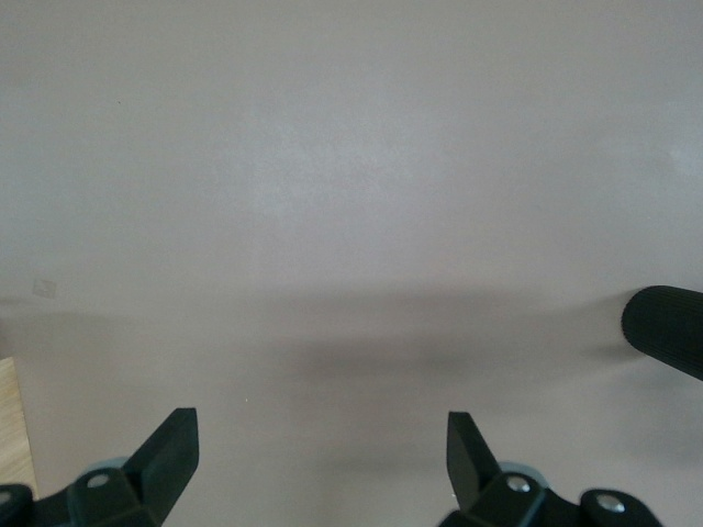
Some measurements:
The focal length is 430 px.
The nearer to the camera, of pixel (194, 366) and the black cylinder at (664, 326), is the black cylinder at (664, 326).
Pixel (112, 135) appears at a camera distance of 54 centimetres.
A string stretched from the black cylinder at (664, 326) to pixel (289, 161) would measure 49 centimetres.
